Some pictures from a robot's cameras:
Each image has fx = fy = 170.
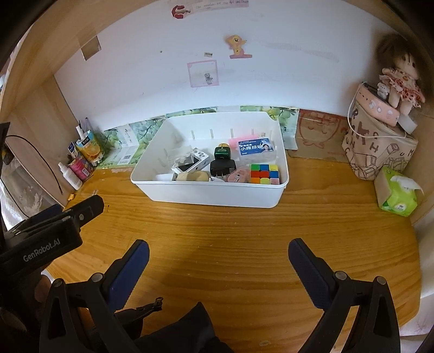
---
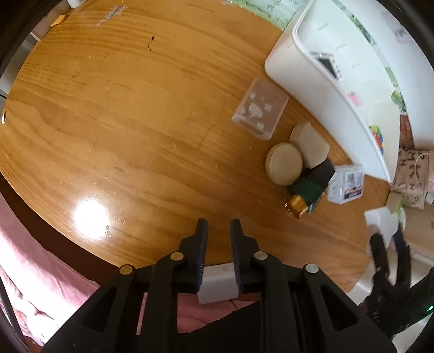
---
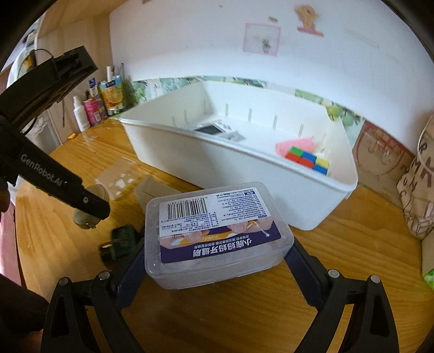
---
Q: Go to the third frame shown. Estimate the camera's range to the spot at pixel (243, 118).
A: The depth of the spot at pixel (243, 118) is 35.0 cm.
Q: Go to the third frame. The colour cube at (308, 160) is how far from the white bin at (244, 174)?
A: The straight-line distance between the white bin at (244, 174) and the colour cube at (308, 160) is 8.2 cm.
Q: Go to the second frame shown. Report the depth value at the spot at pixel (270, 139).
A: From the lens, the spot at pixel (270, 139) is about 19.3 cm away.
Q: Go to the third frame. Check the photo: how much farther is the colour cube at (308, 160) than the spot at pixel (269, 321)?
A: How much farther the colour cube at (308, 160) is than the spot at pixel (269, 321) from the camera: 6.0 cm.
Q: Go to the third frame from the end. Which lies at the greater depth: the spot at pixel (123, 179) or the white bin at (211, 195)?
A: Between the spot at pixel (123, 179) and the white bin at (211, 195), the greater distance from the camera belongs to the spot at pixel (123, 179).
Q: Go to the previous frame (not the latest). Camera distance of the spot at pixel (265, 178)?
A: The camera sees the spot at pixel (265, 178) at a depth of 20.0 cm.
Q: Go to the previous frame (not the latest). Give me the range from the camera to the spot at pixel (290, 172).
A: The spot at pixel (290, 172) appears at a camera distance of 18.8 cm.
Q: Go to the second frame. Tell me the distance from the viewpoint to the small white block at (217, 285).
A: The range from the camera to the small white block at (217, 285) is 17.4 cm.
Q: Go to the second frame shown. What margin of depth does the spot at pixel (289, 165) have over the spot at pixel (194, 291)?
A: The additional distance from the camera to the spot at pixel (289, 165), beyond the spot at pixel (194, 291), is 12.1 cm.
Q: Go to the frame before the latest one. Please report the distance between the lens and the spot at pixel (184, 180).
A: Measured from the camera, the spot at pixel (184, 180) is 17.7 cm away.
